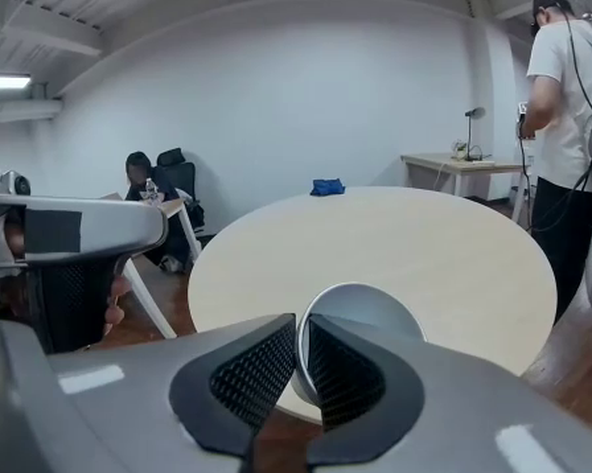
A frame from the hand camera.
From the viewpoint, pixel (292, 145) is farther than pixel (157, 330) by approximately 0.63 m.
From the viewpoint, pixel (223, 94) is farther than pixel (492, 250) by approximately 1.25 m.
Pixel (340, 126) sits 1.70 m from the camera.
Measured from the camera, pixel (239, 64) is 1.44 m away.
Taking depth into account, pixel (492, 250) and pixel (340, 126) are 1.75 m apart.
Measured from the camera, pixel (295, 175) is 1.93 m away.
